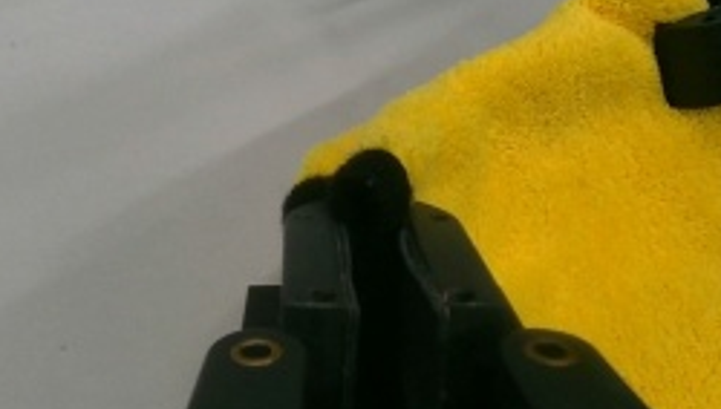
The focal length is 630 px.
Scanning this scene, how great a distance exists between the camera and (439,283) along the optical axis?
8.0 cm

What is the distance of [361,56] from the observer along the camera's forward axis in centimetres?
21.1

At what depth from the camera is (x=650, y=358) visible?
0.143m

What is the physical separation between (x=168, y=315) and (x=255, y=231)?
0.105ft

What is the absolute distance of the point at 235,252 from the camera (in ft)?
0.510

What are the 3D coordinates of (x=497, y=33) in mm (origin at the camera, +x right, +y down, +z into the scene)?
(50, -64, 240)

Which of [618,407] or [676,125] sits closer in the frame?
[618,407]

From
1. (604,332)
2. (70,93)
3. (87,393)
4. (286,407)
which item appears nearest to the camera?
(286,407)

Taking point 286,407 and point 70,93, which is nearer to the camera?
point 286,407

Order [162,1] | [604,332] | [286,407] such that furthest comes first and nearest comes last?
[162,1], [604,332], [286,407]

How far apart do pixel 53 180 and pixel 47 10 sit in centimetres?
6.4

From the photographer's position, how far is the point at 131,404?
0.128 metres

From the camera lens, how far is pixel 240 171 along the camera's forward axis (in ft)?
0.558

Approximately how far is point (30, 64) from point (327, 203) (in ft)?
0.365

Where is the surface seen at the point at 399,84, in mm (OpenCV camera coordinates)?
(12, -39, 208)

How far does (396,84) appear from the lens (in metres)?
0.208

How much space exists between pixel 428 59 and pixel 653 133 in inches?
3.05

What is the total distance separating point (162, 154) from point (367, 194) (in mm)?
85

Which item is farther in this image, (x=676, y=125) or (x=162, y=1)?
(x=162, y=1)

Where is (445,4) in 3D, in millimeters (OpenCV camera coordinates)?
(32, -76, 242)

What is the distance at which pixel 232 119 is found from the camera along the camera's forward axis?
0.590ft

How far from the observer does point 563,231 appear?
0.506ft

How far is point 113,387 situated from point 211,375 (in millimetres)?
76
